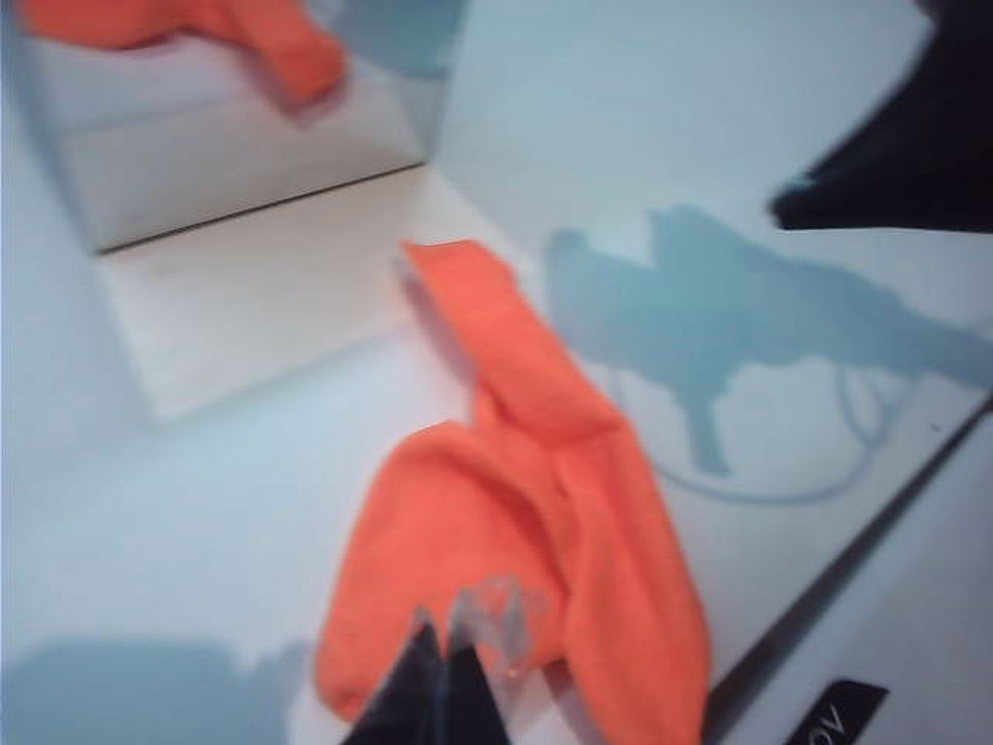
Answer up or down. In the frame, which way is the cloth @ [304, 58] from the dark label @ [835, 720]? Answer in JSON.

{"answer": "up"}

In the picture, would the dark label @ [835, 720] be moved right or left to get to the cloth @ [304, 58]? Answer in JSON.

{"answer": "left"}

